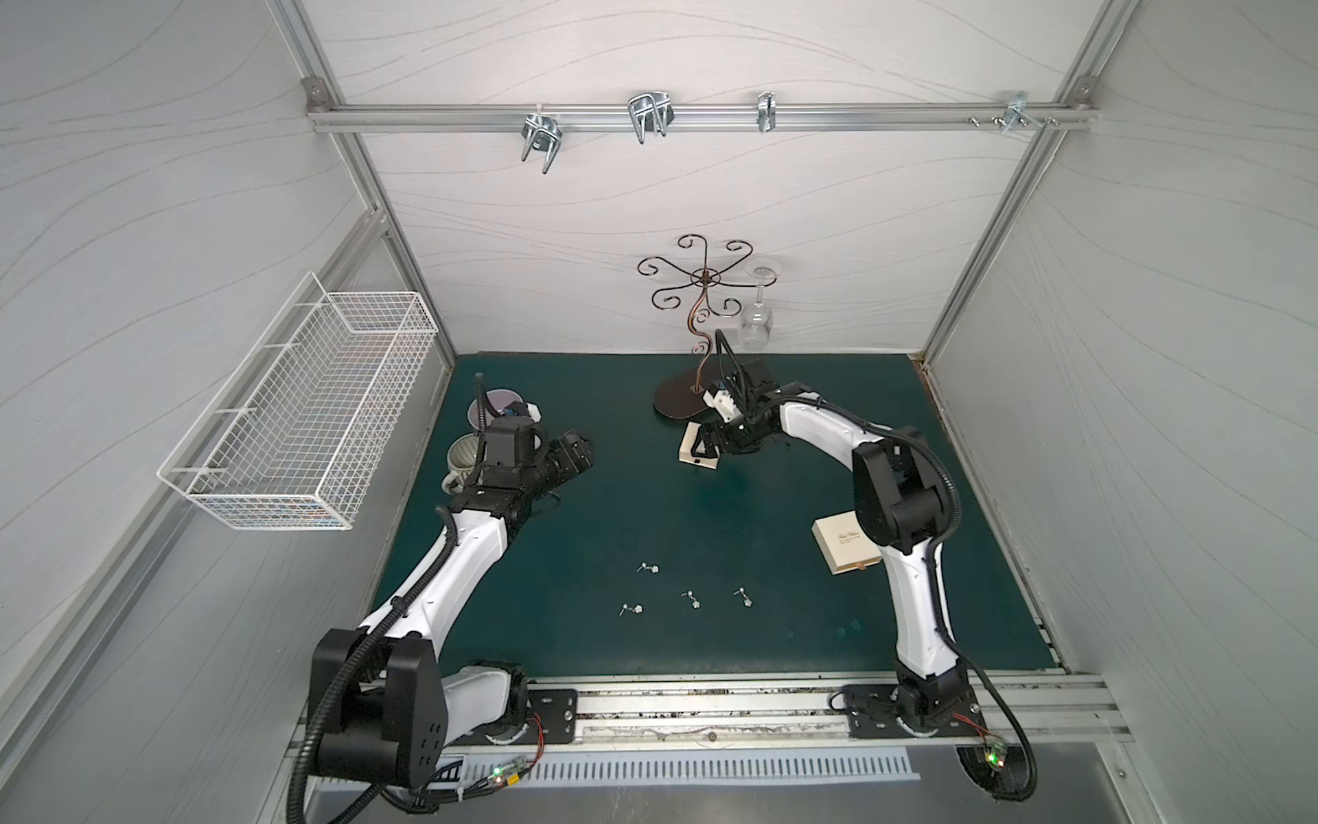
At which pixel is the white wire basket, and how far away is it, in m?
(360, 362), 0.783 m
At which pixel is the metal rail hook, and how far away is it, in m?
(767, 113), 0.808 m
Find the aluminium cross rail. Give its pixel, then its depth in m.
(687, 116), 0.809 m
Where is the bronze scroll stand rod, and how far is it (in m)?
(708, 353), 1.084 m
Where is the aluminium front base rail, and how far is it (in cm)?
(793, 714), 76.7 cm
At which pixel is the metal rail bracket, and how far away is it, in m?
(1017, 110), 0.787 m
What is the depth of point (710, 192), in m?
0.95
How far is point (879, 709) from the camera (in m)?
0.75
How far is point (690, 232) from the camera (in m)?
1.01
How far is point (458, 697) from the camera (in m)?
0.53
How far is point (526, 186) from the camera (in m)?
0.94
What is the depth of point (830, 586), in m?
0.90
